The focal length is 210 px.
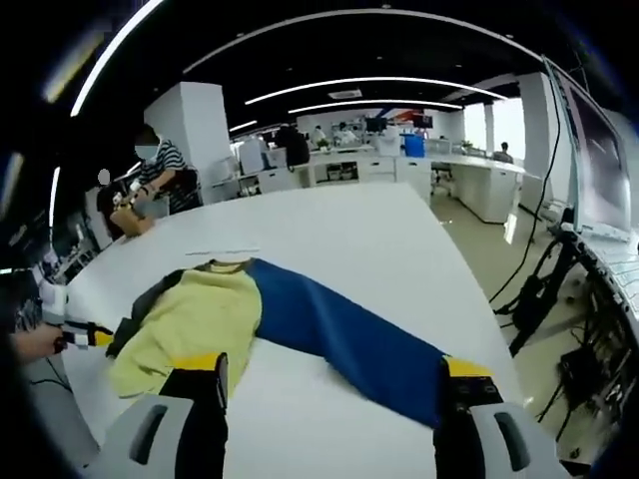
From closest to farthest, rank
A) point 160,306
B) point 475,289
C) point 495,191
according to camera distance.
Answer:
point 475,289 → point 160,306 → point 495,191

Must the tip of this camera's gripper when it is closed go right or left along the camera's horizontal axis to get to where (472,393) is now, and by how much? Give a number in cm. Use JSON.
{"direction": "right", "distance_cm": 4.8}

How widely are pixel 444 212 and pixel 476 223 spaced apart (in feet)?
1.680

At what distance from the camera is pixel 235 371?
0.718ft

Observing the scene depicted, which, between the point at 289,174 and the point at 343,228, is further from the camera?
the point at 289,174

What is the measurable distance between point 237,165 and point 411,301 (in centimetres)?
274.1

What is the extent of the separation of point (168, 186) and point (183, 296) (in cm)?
136.1

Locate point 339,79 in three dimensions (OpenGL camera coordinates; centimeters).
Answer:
(27.1, 397.5, -342.1)

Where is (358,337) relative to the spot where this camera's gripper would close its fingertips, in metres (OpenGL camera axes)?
(0.028, -0.043, -0.121)

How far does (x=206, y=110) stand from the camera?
2.125m

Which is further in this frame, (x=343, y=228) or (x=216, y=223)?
(x=216, y=223)

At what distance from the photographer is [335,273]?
380 millimetres

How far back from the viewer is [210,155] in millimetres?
2408

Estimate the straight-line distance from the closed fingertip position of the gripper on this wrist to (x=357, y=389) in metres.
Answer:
0.107

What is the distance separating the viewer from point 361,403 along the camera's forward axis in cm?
17.8

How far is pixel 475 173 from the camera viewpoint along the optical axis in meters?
2.119

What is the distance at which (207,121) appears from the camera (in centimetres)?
220.6

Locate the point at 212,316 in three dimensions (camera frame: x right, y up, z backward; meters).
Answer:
(-0.194, -0.098, -0.308)

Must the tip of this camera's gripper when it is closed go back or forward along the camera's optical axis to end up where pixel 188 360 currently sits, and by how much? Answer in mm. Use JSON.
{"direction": "back", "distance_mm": 48}

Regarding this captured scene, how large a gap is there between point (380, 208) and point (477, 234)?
2.058m

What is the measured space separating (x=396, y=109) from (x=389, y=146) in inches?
172.87

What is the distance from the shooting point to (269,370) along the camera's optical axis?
0.225 m

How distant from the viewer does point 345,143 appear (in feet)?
15.942

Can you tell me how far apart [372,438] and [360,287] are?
231mm

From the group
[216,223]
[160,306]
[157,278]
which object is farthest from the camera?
[216,223]

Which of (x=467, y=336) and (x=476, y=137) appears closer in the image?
(x=467, y=336)

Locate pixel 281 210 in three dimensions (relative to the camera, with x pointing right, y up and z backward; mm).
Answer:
(-174, 183, -765)
